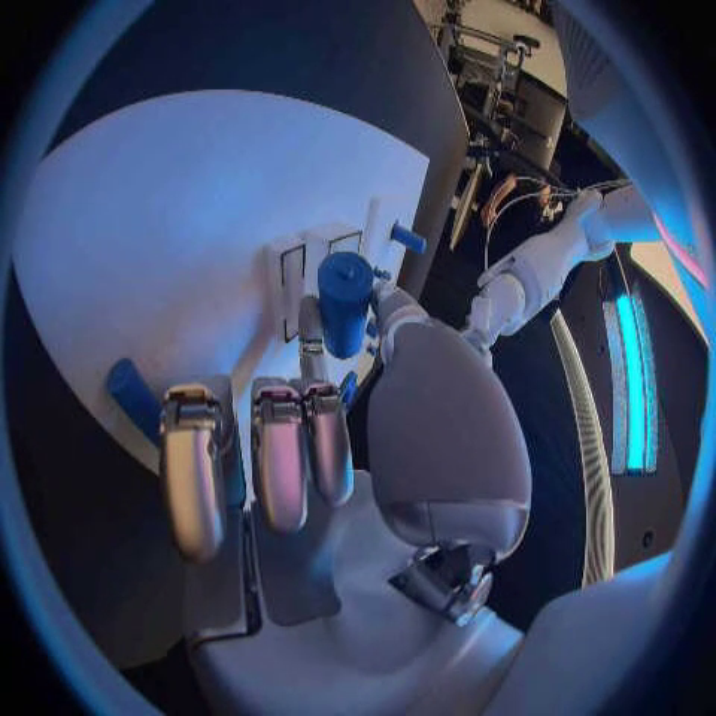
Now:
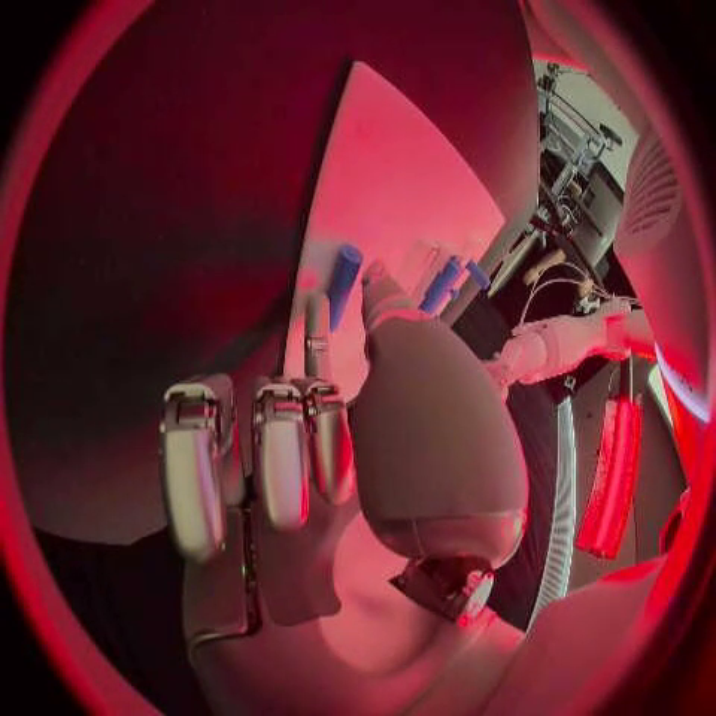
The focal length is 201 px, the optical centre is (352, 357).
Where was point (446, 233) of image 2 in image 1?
[318, 213]
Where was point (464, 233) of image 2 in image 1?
[360, 197]
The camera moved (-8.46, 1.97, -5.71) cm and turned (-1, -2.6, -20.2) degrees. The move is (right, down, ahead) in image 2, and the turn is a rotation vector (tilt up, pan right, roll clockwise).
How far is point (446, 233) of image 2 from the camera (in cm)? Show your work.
Same point in image 1: (318, 213)
Lens distortion: too large to triangulate
Depth by eye ≈ 17.6 cm
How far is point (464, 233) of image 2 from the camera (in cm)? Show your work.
Same point in image 1: (360, 197)
Lens distortion: too large to triangulate
Depth by eye ≈ 20.2 cm
